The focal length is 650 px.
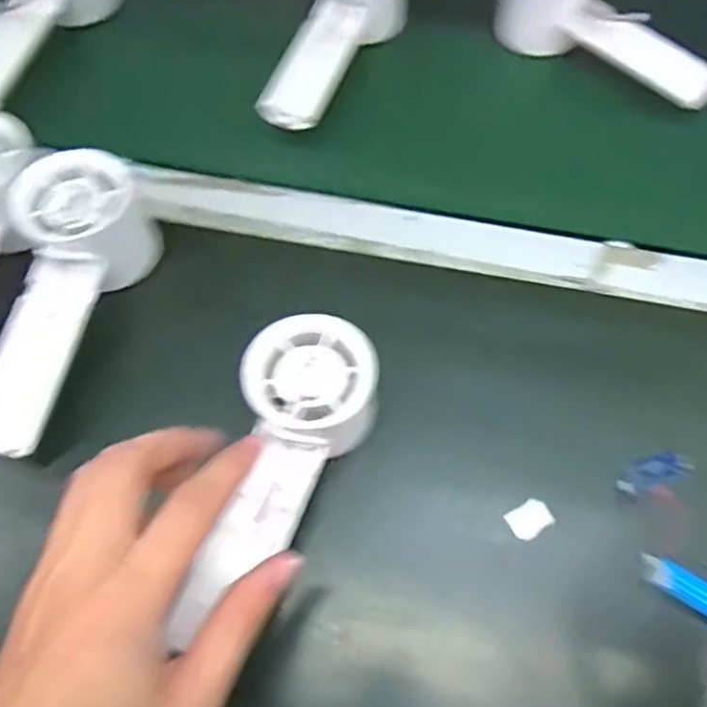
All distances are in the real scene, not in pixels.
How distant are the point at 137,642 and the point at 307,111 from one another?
328 millimetres

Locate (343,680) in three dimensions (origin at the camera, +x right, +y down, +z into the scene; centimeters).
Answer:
(-0.5, 17.8, 35.3)

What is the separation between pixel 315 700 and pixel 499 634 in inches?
4.26

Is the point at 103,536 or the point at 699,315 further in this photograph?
the point at 699,315

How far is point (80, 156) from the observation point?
0.36 m

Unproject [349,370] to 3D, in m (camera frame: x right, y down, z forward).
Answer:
(-0.001, 0.008, 0.311)

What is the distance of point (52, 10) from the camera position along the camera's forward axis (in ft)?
1.51

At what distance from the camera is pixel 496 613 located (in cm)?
36.8

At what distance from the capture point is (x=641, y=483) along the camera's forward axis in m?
0.32

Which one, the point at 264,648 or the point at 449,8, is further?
the point at 449,8

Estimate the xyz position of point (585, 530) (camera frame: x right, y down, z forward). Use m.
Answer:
(0.136, 0.104, 0.372)

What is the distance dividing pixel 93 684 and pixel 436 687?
21.4cm

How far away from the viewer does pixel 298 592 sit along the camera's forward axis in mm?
351

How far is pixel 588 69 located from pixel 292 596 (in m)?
0.41

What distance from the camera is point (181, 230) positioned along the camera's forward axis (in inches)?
15.62

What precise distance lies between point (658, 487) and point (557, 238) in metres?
0.17

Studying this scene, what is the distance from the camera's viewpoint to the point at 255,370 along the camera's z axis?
0.31 m

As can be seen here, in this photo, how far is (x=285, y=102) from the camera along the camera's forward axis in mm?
423

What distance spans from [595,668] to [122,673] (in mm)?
265

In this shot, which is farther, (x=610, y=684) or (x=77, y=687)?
(x=610, y=684)

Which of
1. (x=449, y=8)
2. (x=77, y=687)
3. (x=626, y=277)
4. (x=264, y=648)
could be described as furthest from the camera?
(x=449, y=8)

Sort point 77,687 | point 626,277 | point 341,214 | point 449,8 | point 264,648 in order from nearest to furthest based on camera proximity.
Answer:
point 77,687, point 264,648, point 626,277, point 341,214, point 449,8

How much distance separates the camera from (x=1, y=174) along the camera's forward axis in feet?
1.23
